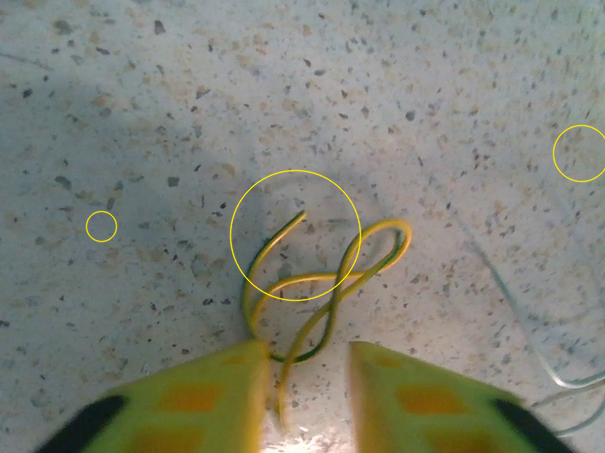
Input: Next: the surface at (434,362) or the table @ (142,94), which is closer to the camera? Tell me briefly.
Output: The closer one is the table @ (142,94).
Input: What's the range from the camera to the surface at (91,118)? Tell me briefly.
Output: It's about 9.1 cm away.
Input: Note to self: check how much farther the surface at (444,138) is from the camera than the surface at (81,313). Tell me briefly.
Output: Around 2.8 cm, I think.
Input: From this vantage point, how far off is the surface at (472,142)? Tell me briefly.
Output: The camera is 12.2 cm from the surface at (472,142).
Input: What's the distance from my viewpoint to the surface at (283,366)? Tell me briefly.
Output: About 10.5 cm from the camera.
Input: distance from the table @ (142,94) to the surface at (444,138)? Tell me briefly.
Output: Close to 9.1 cm.
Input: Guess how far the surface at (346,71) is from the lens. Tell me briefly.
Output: I'd estimate 10.9 cm.
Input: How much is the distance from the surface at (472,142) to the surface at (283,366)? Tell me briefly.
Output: Roughly 9.4 cm.
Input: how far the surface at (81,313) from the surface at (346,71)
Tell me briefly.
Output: ~9.8 cm
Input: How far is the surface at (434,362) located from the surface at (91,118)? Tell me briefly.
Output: Looks like 12.2 cm.
